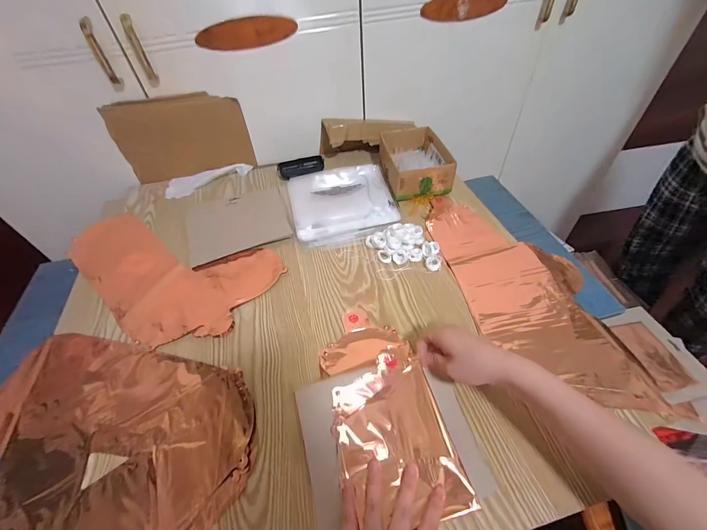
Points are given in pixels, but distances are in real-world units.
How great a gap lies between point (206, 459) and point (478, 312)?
16.17 inches

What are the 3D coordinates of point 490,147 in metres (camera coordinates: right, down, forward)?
(0.439, -0.376, 1.005)

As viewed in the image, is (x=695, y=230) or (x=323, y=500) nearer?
(x=323, y=500)

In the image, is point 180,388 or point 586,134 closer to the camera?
point 180,388

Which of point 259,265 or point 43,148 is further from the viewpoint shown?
point 43,148

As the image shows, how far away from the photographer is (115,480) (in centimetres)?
35.6

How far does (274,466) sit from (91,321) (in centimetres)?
39.5

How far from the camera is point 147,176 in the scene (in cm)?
76.8

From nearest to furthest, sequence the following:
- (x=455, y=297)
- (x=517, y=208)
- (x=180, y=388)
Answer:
1. (x=180, y=388)
2. (x=455, y=297)
3. (x=517, y=208)

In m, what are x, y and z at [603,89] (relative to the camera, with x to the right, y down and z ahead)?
(0.861, -0.606, 1.087)

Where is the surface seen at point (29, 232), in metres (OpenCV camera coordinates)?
(-0.870, -0.087, 0.847)

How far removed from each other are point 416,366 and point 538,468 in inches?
6.51

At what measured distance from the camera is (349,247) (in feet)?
1.953

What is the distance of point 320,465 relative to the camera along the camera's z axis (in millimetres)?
356

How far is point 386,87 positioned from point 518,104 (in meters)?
0.385

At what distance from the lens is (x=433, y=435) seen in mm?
365

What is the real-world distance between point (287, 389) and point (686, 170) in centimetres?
108.0

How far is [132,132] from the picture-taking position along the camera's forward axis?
0.698 meters

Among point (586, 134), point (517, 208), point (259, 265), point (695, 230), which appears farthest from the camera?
point (586, 134)

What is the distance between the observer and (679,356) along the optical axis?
0.612 meters

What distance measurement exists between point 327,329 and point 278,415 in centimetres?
13.6

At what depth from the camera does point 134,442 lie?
38.6 cm

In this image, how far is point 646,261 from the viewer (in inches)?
40.02
